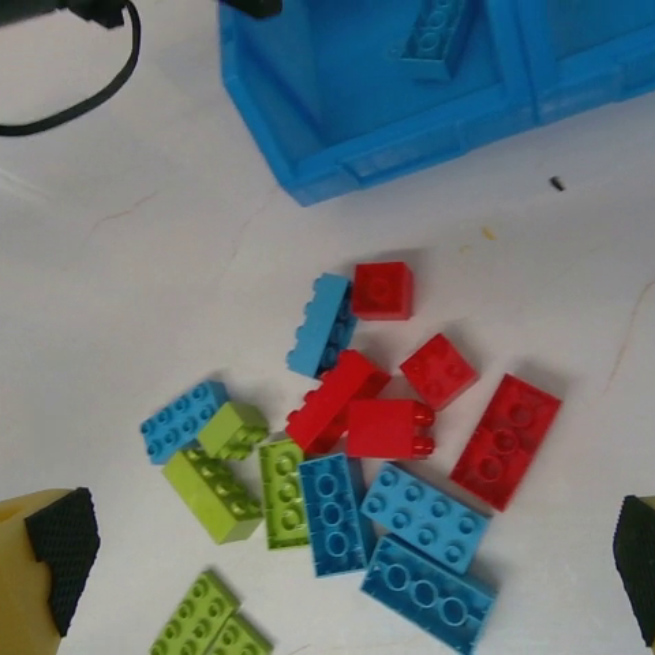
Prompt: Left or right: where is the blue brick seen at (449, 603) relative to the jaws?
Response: Right.

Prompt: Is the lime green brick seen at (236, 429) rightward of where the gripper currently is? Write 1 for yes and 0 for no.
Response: 0

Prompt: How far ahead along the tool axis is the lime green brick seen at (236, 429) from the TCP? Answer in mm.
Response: 195 millimeters.

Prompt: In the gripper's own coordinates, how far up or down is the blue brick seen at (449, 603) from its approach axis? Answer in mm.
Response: 173 millimeters down.

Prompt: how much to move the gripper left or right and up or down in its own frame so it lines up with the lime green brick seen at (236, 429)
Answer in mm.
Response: 71 millimeters left, then 130 millimeters down.

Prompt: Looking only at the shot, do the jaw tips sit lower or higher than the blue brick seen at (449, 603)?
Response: Higher.

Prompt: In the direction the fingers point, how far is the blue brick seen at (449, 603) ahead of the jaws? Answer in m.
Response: 0.109 meters.

